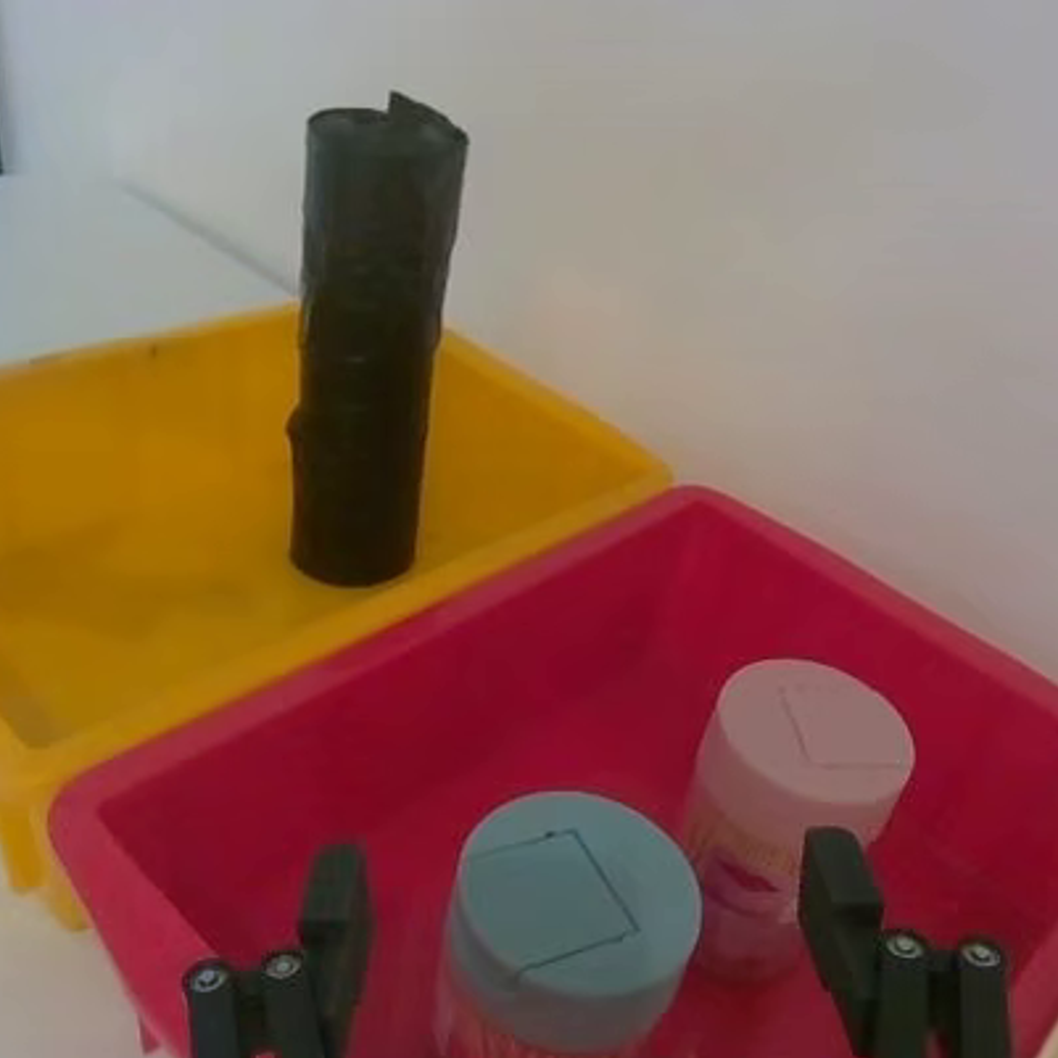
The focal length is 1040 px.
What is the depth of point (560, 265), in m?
0.431
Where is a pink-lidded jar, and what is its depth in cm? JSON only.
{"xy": [808, 750], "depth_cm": 24.2}
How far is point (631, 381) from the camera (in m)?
0.426
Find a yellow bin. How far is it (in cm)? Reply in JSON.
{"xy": [40, 547], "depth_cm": 38.0}
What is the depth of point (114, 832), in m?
0.223
